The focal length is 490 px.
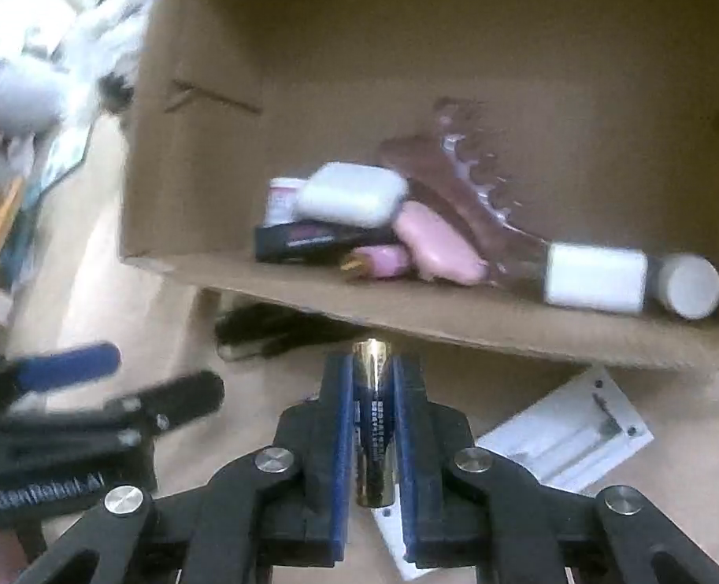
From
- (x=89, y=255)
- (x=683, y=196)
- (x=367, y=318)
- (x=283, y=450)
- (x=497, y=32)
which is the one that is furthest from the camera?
(x=89, y=255)

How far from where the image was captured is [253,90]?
0.289 m

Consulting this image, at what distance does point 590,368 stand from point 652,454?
5.0cm

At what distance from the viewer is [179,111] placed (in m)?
0.241

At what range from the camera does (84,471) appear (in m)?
0.119

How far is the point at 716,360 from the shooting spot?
11.9 centimetres

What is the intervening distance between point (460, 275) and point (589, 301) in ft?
0.209

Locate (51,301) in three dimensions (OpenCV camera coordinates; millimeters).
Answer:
(-873, 48, 1179)

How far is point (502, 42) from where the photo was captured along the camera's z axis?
0.739 ft

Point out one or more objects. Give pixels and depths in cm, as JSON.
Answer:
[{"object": "open cardboard box", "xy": [457, 314], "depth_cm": 18.0}]

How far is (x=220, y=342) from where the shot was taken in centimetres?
28.1

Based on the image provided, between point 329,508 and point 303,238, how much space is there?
195 mm

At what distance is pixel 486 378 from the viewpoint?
0.717 ft

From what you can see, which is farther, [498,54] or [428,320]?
[498,54]

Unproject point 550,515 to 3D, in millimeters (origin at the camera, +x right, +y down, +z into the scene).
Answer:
(30, 36, 68)

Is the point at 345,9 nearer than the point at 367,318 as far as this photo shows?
No

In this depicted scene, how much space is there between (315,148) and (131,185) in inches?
4.45

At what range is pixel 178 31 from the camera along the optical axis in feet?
0.737
